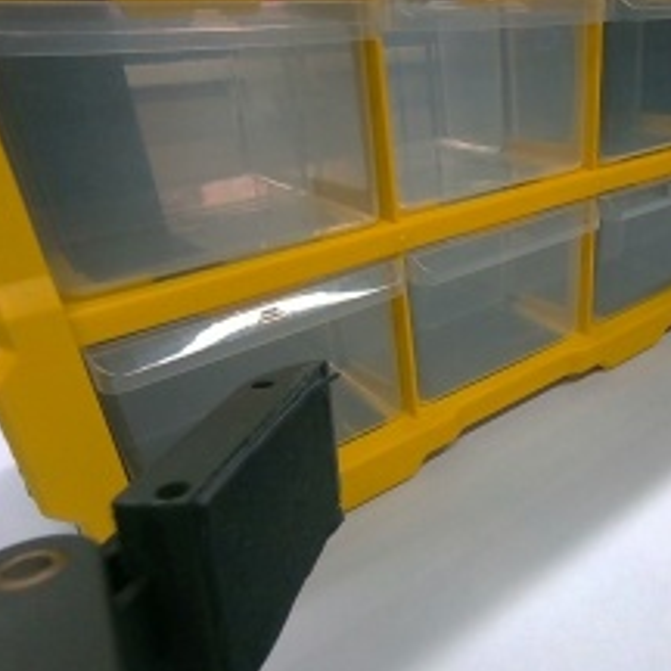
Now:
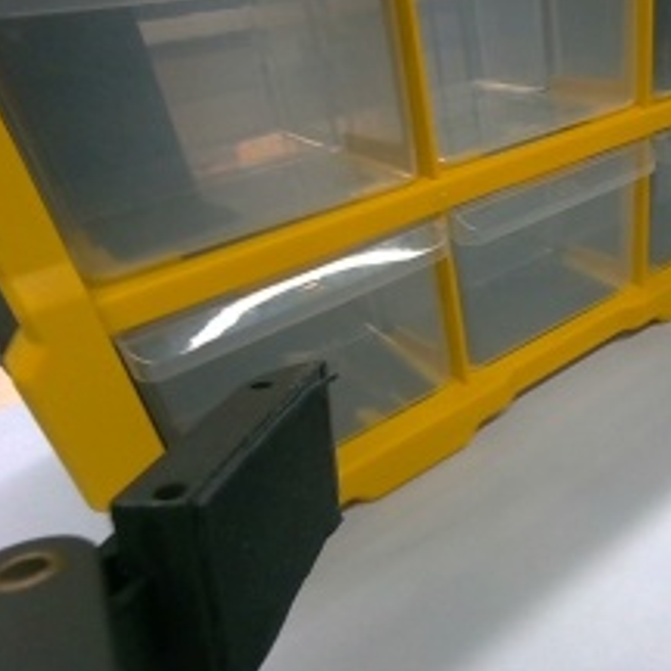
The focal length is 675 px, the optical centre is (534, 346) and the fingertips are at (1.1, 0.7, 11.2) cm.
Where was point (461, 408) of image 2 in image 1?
[410, 439]
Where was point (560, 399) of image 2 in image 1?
[505, 436]
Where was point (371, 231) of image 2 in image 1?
[332, 266]
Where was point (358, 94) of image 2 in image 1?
[327, 144]
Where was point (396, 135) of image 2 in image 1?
[360, 182]
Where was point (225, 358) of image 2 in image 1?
[185, 376]
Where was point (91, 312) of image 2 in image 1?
[64, 323]
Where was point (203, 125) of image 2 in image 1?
[174, 166]
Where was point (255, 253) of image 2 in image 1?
[222, 280]
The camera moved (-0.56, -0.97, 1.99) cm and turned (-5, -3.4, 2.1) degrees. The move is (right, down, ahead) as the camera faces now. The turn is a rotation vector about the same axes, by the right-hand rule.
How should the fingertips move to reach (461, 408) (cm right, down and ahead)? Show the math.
Same point in image 1: (410, 439)
Lens distortion: small
Without the rotation = (410, 439) rotated by (5, 3.4, -2.1) degrees = (454, 383)
Parallax in y = 383 - 408 = -25 px
Pixels from centre = 383 - 346 = 37 px
Depth = (focal length * move down - pixels from centre * move ahead) / parallax = (675 * (-0.97) - 37 * 1.99) / (-25) = (-654.75 - 73.63) / (-25) = -728.38 / (-25) = 29.1 cm
Right of the camera = (x - centre x) * depth / focal length = (461 - 534) * 29.1 / 675 = -3.1 cm
Down from the camera = (y - centre y) * depth / focal length = (408 - 346) * 29.1 / 675 = 2.7 cm
Offset = (right, down, depth) - fingertips = (-3.1, 2.7, 29.1) - (1.1, 0.7, 11.2) = (-4.2, 2.0, 17.9) cm
Is that point where the fingertips would close? no
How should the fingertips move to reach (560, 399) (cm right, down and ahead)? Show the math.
Same point in image 1: (505, 436)
Lens distortion: small
Without the rotation = (505, 436) rotated by (5, 3.4, -2.1) degrees = (547, 377)
Parallax in y = 377 - 399 = -22 px
Pixels from centre = 377 - 346 = 31 px
Depth = (focal length * move down - pixels from centre * move ahead) / parallax = (675 * (-0.97) - 31 * 1.99) / (-22) = (-654.75 - 61.69) / (-22) = -716.44 / (-22) = 32.6 cm
Right of the camera = (x - centre x) * depth / focal length = (560 - 534) * 32.6 / 675 = 1.3 cm
Down from the camera = (y - centre y) * depth / focal length = (399 - 346) * 32.6 / 675 = 2.6 cm
Offset = (right, down, depth) - fingertips = (1.3, 2.6, 32.6) - (1.1, 0.7, 11.2) = (0.2, 1.9, 21.4) cm
Is that point where the fingertips would close? no
